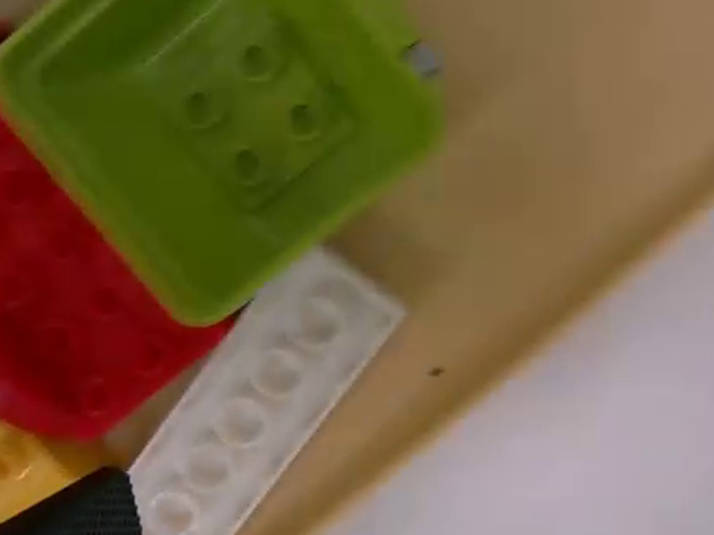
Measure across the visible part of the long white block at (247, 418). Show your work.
Actual size ~ 3.2 cm
Edges: (194, 378), (296, 455)
Apparent size = sqrt((296 - 194)**2 + (455 - 378)**2) = 128 px
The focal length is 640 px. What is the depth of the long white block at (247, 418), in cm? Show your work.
Distance = focal length * actual size / apparent size = 640 * 3.2 / 128 = 16.0 cm
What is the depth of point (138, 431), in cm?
17.3
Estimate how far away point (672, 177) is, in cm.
16.3
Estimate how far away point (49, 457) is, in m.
0.16
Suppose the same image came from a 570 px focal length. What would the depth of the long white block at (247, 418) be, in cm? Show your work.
Distance = focal length * actual size / apparent size = 570 * 3.2 / 128 = 14.2 cm
